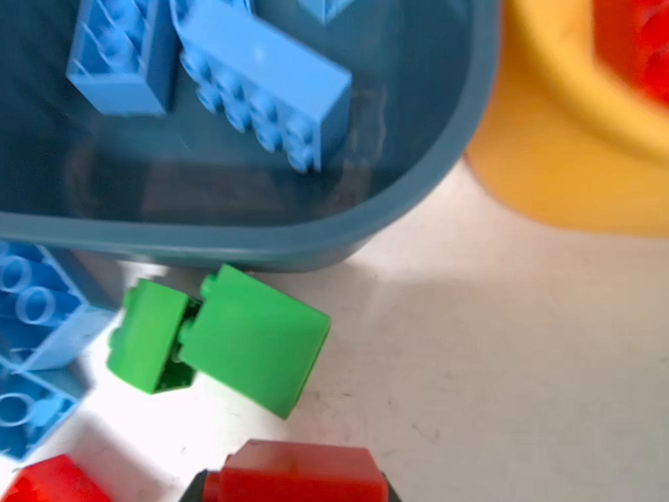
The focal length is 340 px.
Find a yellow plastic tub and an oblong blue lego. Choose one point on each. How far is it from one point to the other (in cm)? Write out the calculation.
Yellow plastic tub: at (580, 153), depth ≈ 8.3 cm
Oblong blue lego: at (283, 94), depth ≈ 11.3 cm
Offset across the image ≈ 8.0 cm
Depth offset = 11.3 − 8.3 = 3.0 cm
Total distance = √(offset across the image² + depth offset²) = √(8.0² + 3.0²) = 8.5 cm
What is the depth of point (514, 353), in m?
0.123
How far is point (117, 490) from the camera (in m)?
0.130
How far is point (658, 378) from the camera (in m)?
0.117
